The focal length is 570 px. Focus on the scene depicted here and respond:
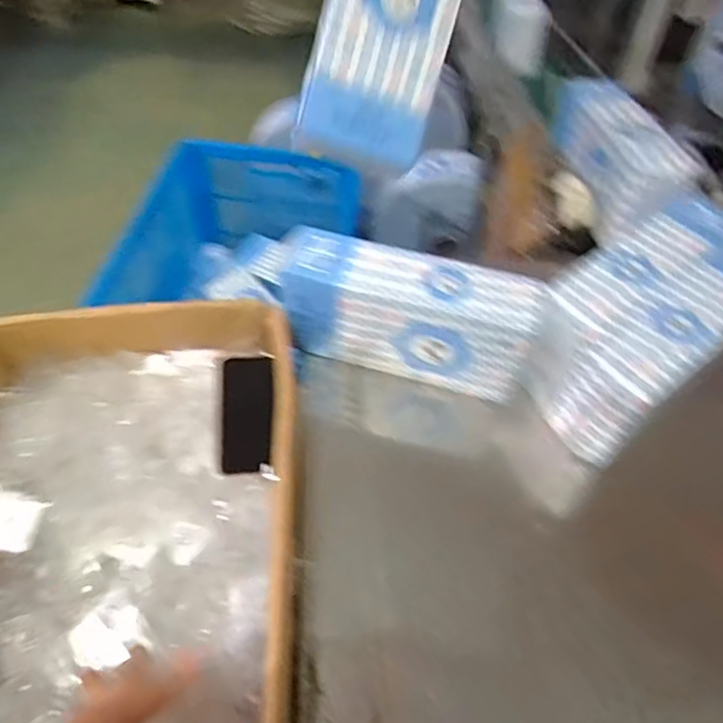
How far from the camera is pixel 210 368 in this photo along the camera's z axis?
74.4cm

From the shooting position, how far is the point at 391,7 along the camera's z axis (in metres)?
0.695

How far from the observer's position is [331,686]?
566 millimetres

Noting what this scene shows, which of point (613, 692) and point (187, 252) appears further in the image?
point (187, 252)

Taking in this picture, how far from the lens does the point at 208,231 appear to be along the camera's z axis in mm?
1873

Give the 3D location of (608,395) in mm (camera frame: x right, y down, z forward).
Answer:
(278, 38, 642)

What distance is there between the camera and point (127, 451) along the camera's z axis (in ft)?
2.261

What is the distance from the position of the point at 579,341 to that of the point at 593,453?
0.152 metres

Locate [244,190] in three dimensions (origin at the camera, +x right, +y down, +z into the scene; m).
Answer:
(-0.379, -0.555, 1.835)

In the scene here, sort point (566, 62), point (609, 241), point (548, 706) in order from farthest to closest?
1. point (566, 62)
2. point (609, 241)
3. point (548, 706)

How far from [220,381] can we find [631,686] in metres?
0.564

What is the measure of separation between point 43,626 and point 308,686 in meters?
0.314

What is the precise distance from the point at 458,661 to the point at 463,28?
1676mm

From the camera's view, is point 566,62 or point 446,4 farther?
point 566,62

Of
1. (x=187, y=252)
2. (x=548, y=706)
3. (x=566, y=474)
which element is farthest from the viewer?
(x=187, y=252)

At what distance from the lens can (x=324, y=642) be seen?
0.590 m

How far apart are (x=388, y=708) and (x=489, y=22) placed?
1604mm

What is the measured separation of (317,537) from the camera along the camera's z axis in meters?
0.656

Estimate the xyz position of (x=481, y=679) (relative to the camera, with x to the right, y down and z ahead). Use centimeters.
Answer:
(11.9, 31.4, 57.4)

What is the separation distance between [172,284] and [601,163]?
1223mm

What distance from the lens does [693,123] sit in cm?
213.5

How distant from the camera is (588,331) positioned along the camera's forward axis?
66.3 cm

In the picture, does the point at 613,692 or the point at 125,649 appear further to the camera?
the point at 125,649
